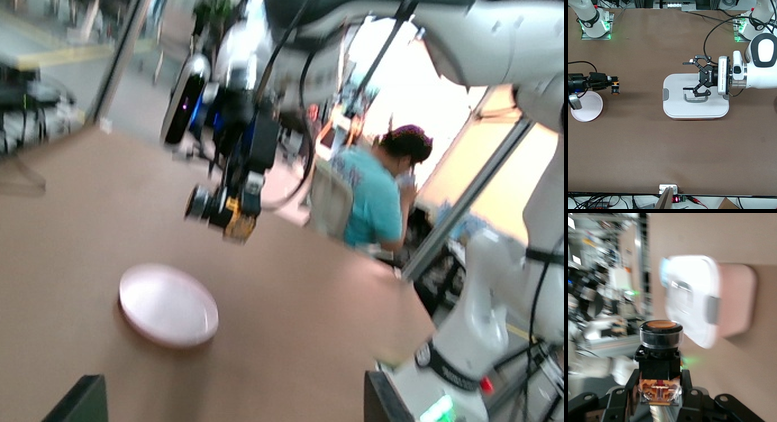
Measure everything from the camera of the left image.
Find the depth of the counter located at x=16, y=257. Approximately 69.3 centimetres.
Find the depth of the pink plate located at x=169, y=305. Approximately 76.6 centimetres.
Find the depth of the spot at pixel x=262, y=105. Approximately 54.6 centimetres.
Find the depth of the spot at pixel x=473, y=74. Approximately 56.1 centimetres.
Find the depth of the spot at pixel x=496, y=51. Approximately 54.6 centimetres.
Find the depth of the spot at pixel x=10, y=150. Approximately 96.9 centimetres.
